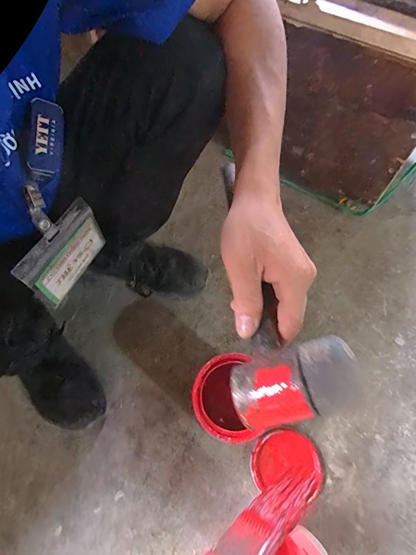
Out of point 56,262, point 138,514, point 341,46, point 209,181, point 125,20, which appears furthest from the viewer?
point 209,181

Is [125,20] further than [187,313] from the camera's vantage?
No

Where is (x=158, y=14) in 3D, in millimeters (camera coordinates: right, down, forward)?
(-38, -201, 232)

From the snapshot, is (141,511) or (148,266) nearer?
(141,511)

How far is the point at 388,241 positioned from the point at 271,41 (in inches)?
20.03

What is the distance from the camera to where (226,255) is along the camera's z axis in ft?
0.772

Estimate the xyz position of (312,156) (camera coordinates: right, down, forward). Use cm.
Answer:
(21.5, -24.8, 62.3)

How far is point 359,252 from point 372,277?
0.059 meters

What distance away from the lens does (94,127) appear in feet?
1.002

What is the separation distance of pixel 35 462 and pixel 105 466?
0.106 meters

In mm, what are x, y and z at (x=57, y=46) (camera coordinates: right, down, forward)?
(-117, -178, 235)

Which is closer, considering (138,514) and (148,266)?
(138,514)

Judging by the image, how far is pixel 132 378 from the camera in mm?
519

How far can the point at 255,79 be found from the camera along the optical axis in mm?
267

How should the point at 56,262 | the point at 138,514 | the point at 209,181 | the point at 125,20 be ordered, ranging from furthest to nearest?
the point at 209,181, the point at 138,514, the point at 56,262, the point at 125,20

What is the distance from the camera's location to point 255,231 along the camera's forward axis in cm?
22.7

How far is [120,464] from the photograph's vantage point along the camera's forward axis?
0.450 m

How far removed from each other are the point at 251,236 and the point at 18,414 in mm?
501

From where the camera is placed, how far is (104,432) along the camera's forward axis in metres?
0.480

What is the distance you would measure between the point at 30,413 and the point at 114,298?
9.05 inches

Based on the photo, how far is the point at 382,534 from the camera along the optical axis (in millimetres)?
415

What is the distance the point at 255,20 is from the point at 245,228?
0.615 ft

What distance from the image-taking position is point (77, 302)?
1.896ft
